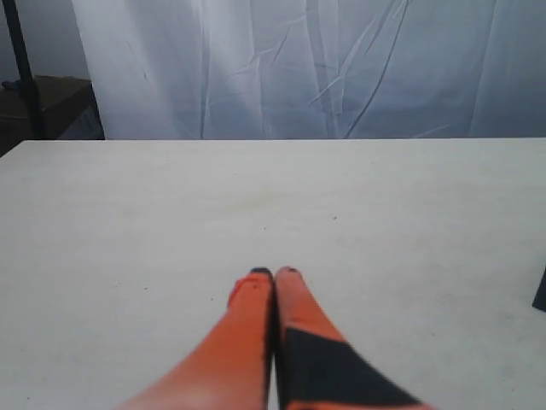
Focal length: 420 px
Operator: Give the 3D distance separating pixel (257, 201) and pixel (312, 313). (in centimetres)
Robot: About 44 centimetres apart.
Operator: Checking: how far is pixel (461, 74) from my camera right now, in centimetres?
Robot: The camera is 78 centimetres from pixel (461, 74).
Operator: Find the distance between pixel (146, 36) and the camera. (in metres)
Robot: 0.74 metres or so.
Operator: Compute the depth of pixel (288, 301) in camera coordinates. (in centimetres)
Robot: Close to 10 centimetres.
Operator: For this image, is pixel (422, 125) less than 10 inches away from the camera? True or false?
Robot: False.
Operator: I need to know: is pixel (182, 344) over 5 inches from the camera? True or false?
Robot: True.
